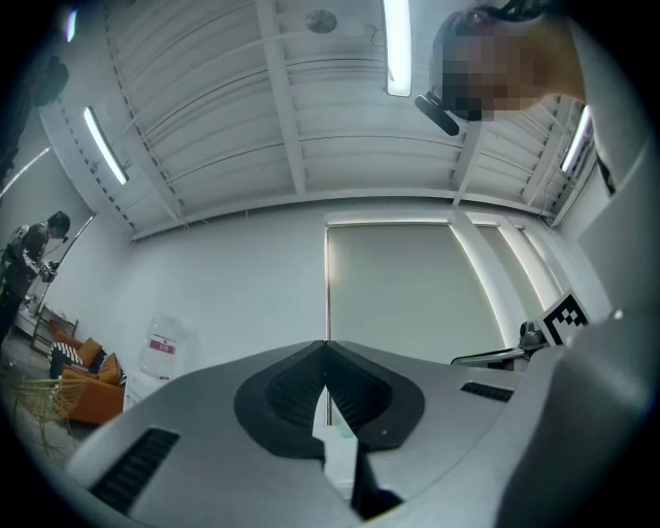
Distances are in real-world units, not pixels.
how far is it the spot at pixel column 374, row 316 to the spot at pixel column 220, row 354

115.4 cm

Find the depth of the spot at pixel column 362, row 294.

125.6 cm

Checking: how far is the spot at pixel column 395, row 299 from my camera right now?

120.6 cm

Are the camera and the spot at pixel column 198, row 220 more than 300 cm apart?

no

